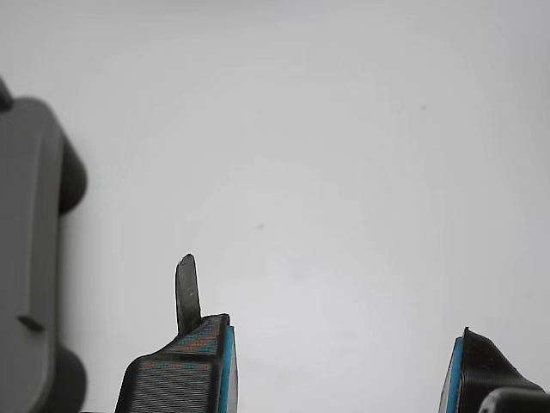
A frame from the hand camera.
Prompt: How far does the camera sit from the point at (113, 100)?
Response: Approximately 349 millimeters

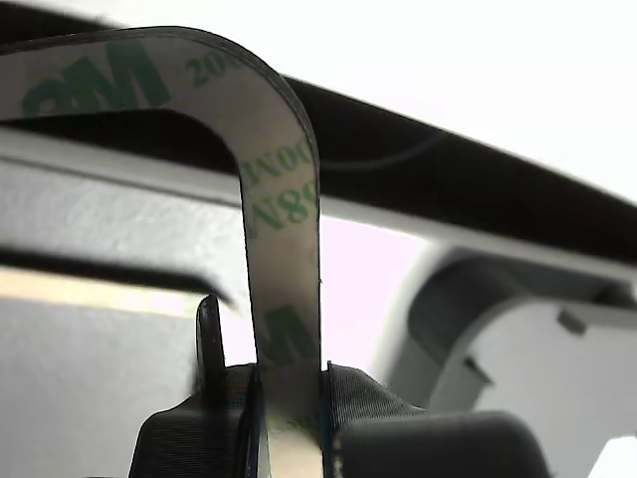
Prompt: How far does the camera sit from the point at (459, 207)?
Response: Approximately 326 millimeters

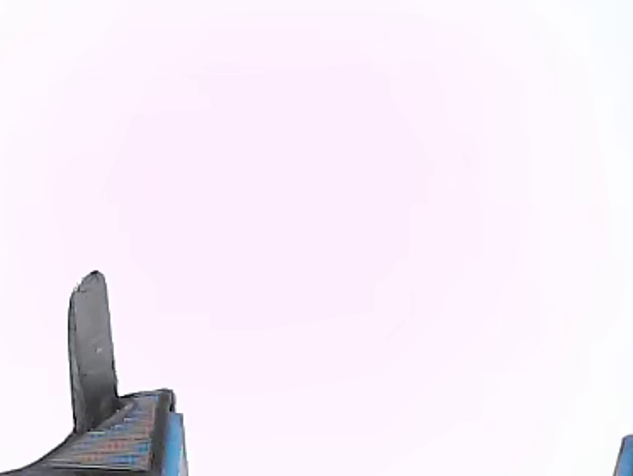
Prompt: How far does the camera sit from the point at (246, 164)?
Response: Approximately 314 millimeters

